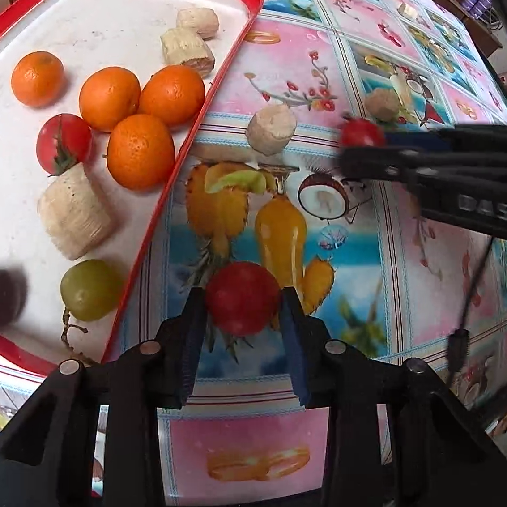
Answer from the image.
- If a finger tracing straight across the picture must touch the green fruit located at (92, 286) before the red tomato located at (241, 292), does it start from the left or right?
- left
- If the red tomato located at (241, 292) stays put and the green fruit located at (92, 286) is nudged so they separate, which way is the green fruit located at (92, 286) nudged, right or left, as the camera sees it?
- left
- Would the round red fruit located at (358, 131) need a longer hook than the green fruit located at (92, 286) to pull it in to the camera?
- yes
